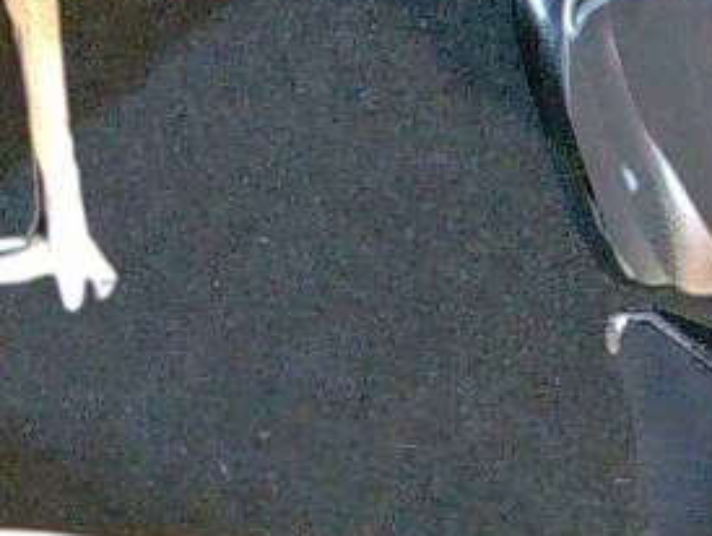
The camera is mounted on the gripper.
Looking at this photo, what's the depth of point [206, 100]?
Options: 598 mm | 925 mm
598 mm
From the camera, how far is point [484, 191]?
Options: 274 mm | 599 mm | 1311 mm
599 mm
Is point [422, 58] or is point [141, 477] the farther one from the camera?
Options: point [422, 58] | point [141, 477]
point [141, 477]
How far is point [141, 477] from point [222, 500]?
Options: 55 mm | 106 mm | 392 mm | 204 mm
55 mm
Work out how far point [250, 334] is from the camera's viewpoint.
Options: 644 mm | 307 mm
644 mm
Guess how far point [222, 500] is from the lens.
Options: 689 mm | 1323 mm
689 mm
Taking 1000 mm as the threshold, is point [123, 274] beyond it from the camera?
Options: Yes | No
No
